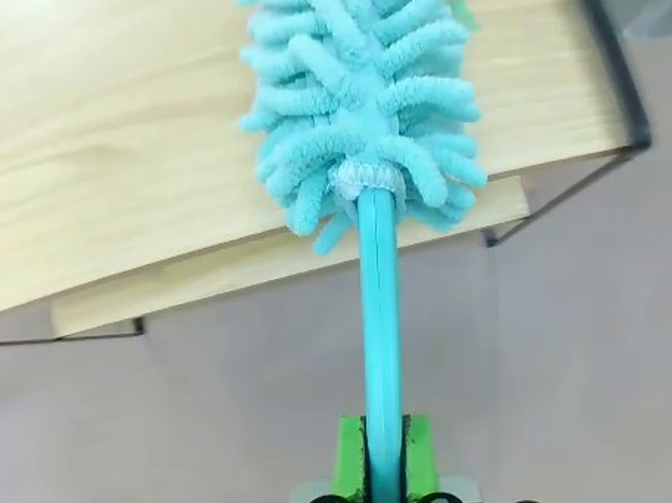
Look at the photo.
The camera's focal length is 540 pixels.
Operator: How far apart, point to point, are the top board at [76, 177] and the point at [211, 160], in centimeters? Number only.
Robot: 7
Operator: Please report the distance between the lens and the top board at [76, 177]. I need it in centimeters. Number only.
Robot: 23
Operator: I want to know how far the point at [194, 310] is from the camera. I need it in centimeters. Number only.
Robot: 57
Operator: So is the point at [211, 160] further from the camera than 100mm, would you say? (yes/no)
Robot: Yes.
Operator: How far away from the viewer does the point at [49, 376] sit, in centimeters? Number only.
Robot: 57
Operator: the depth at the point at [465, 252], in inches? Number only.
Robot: 21
